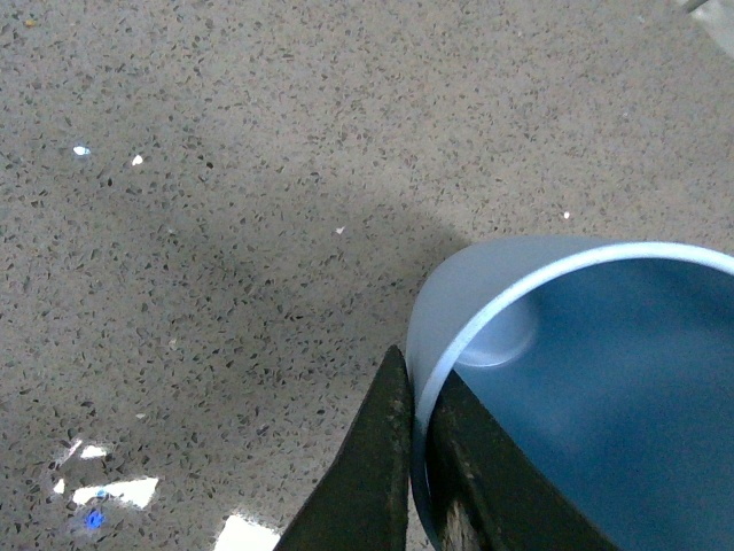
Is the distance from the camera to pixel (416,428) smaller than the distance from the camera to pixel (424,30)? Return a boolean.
True
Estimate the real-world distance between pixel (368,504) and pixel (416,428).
Approx. 21 millimeters
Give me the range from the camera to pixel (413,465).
Approx. 78 millimeters
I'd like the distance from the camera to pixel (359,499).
Approx. 60 millimeters
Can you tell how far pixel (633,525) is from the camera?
Approx. 112 millimeters
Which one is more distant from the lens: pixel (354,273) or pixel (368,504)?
Pixel (354,273)
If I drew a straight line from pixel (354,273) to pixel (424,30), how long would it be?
Approx. 130 millimeters
